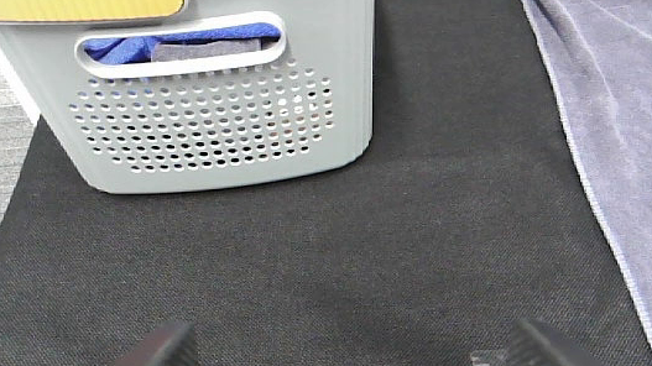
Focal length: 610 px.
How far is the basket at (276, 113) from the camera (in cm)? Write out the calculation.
Actual size: about 22.0 cm
Edges: (11, 63), (371, 63)
Size in pixels = 371 - 11 = 360 px
Depth = focal length * actual size / size in pixels = 610 * 22.0 / 360 = 37.3 cm
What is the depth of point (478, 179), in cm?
46.3
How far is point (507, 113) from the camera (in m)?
0.506
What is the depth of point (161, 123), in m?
0.406
